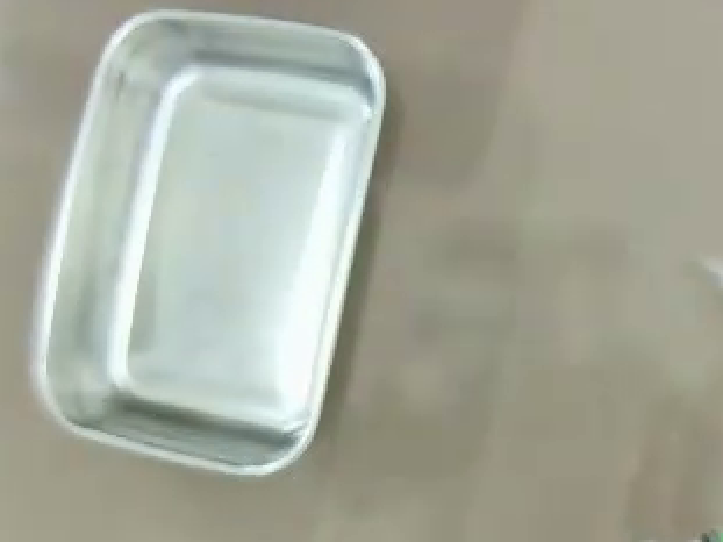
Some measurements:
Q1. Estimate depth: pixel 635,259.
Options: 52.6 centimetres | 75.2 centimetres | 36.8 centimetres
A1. 36.8 centimetres

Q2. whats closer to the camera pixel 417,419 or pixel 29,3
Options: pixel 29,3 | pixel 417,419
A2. pixel 417,419

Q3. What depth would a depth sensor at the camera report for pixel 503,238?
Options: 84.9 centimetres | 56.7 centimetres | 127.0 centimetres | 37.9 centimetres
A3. 37.9 centimetres

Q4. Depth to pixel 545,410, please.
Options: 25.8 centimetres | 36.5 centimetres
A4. 36.5 centimetres

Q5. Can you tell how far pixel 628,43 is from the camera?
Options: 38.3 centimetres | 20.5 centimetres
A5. 38.3 centimetres

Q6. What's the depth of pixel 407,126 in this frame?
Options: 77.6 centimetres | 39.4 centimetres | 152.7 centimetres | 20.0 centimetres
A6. 39.4 centimetres

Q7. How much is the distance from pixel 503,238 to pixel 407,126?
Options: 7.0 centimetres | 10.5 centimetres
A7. 7.0 centimetres

